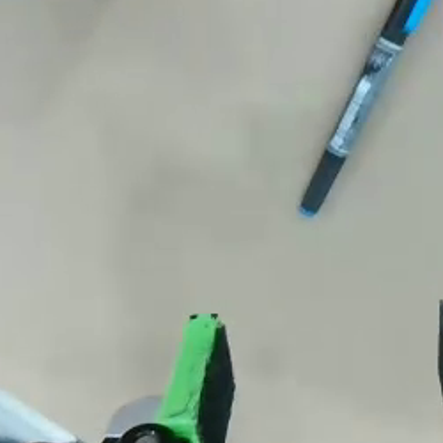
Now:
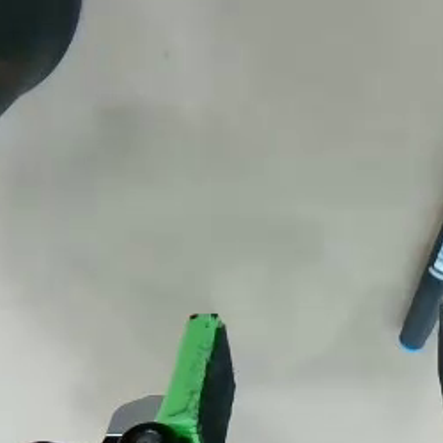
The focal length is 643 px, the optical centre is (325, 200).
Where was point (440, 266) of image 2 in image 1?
[336, 141]
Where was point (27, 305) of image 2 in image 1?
[43, 135]
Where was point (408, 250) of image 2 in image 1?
[312, 129]
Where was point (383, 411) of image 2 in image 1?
[274, 284]
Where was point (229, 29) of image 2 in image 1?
out of view
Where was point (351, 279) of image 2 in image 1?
[274, 149]
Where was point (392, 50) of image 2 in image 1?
out of view
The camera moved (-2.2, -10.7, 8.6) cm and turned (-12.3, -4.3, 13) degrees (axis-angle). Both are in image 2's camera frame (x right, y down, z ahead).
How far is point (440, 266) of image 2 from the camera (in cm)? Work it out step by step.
Same point in image 1: (336, 141)
Lens distortion: small
Corrected for the turn = (336, 141) rotated by (12.3, 4.3, -13) degrees = (355, -9)
Shift in y = -9 - 266 = -275 px
Pixels from centre = -9 - 200 = -209 px
Depth = (focal length * move down - pixels from centre * move ahead) / shift = (643 * (-10.7) - (-209) * 8.6) / (-275) = (-6880.1 - (-1797.4)) / (-275) = -5082.7 / (-275) = 18.5 cm
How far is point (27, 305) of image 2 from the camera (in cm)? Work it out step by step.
Same point in image 1: (43, 135)
Lens distortion: too large to triangulate
Estimated depth ≈ 21.9 cm
